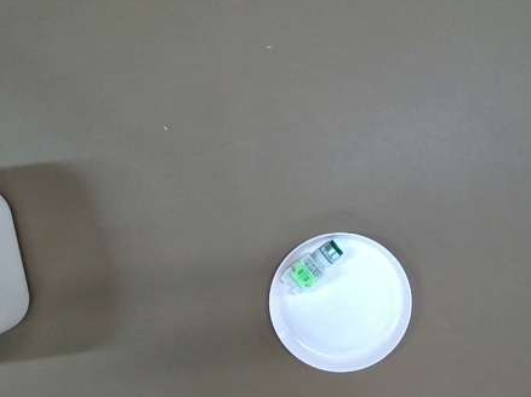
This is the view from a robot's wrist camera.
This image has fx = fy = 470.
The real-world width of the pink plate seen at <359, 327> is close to 18.4 cm.
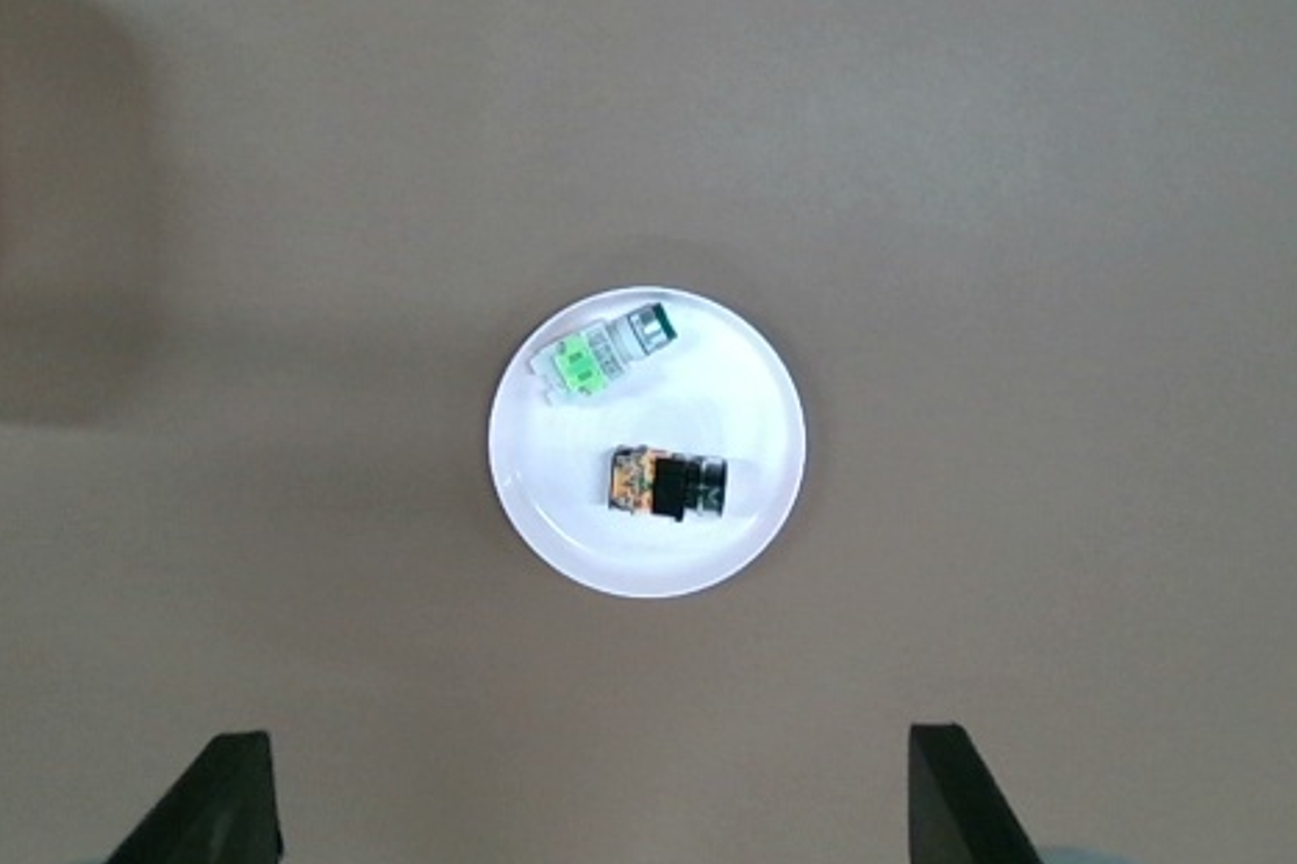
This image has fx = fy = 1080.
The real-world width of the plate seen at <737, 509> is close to 18.9 cm.
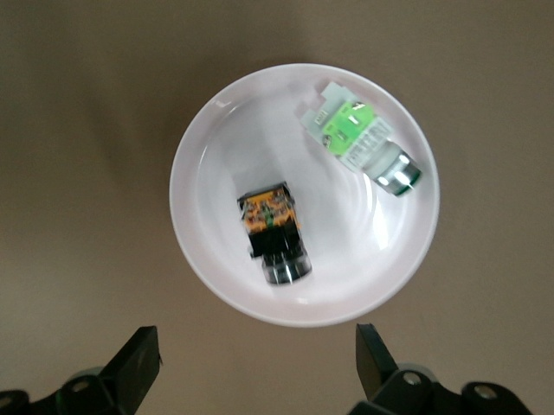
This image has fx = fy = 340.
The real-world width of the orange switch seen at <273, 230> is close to 3.4 cm.
